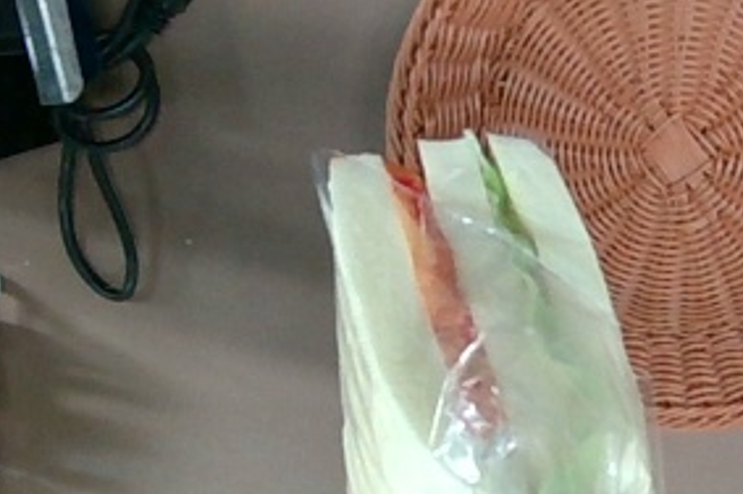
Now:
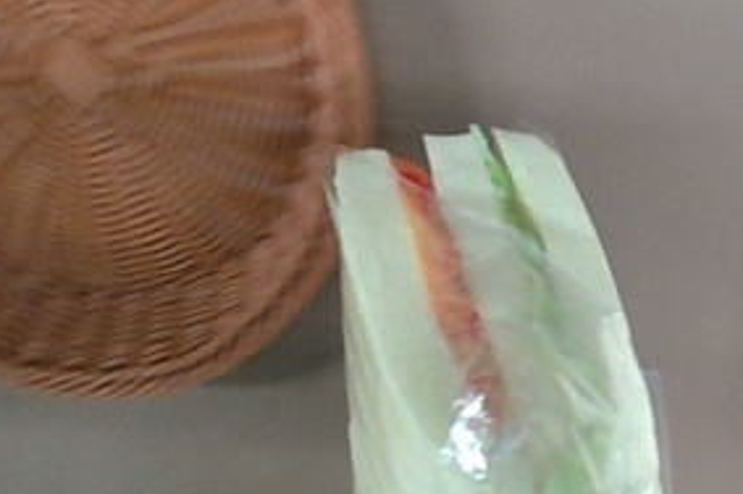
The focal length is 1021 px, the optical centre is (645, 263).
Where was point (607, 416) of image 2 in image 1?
moved
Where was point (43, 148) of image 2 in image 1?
[621, 208]
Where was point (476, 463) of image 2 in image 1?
moved
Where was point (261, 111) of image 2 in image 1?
out of view
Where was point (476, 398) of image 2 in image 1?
moved
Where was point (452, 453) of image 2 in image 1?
moved
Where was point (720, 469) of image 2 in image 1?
out of view
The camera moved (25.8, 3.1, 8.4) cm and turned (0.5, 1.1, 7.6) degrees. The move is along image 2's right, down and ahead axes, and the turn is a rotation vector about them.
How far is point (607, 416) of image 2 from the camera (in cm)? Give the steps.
Same point in image 1: it moved, so can't triangulate
Estimated depth: about 17.2 cm
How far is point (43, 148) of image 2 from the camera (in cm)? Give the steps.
Same point in image 1: (621, 208)
Lens distortion: small
Corrected for the turn = (621, 208) rotated by (-0.5, -1.1, -7.6) degrees = (595, 222)
Shift in x = 595 - 43 = 552 px
Pixels from centre = 595 - 645 = -50 px
Depth = (focal length * move right - pixels from centre * move ahead) / shift = (1021 * 25.8 - (-50) * 8.4) / 552 = (26341.8 - (-420)) / 552 = 26761.8 / 552 = 48.5 cm
